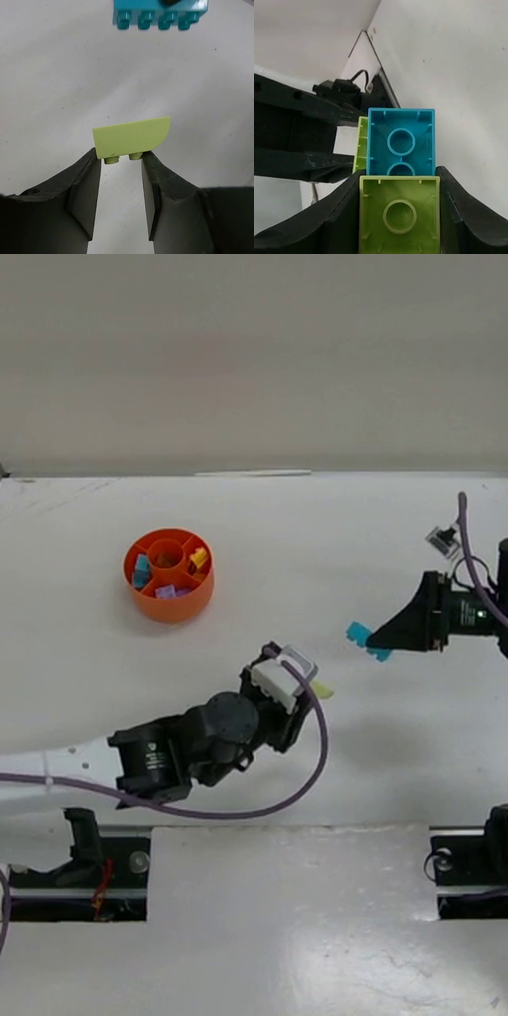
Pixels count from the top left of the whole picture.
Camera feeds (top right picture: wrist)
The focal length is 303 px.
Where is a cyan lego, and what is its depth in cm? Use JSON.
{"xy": [401, 142], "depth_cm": 14.4}
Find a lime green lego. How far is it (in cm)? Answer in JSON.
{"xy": [399, 216], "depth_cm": 12.1}
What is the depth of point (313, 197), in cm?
96.8
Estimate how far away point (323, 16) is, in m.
0.77
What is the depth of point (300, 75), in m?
0.87
